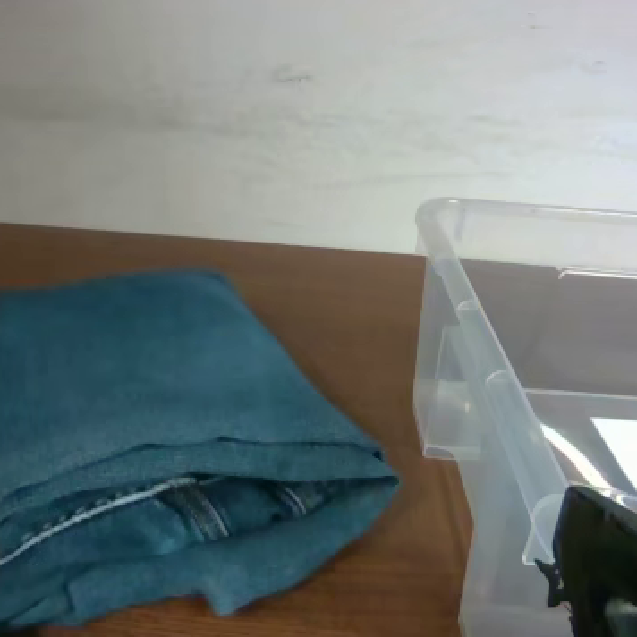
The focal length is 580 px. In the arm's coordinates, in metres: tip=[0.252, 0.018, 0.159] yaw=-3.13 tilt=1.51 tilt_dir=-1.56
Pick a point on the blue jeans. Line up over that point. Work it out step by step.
Blue jeans: at (179, 478)
Where the gripper would land: below the picture
Offset right in the picture ~ -0.038 m
Offset up in the picture ~ 0.126 m
Picture right, in the arm's axes = (cos(yaw), sin(yaw)) = (cos(-3.13), sin(-3.13)) = (-1.000, -0.012)
Picture up, in the arm's axes = (-sin(yaw), cos(yaw)) = (0.012, -1.000)
Move = offset right * picture right + offset up * picture up = -0.038 * (-1.000, -0.012) + 0.126 * (0.012, -1.000) = (0.040, -0.126) m
New position = tip + move = (0.252, 0.018) + (0.040, -0.126) = (0.292, -0.108) m
Length of the move = sqrt(0.040**2 + (-0.126)**2) = 0.132 m
Lined up before the move (within 0.02 m)? 0.132 >= 0.02, so no
